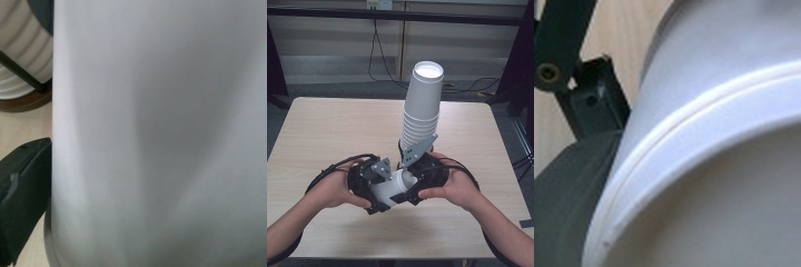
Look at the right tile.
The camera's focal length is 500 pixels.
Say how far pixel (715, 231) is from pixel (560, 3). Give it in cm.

6.7

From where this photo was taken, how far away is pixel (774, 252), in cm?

6.7

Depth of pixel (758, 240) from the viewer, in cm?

6.7

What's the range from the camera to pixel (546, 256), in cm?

6.8

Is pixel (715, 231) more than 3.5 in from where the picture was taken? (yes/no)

no

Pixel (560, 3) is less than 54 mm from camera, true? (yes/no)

no

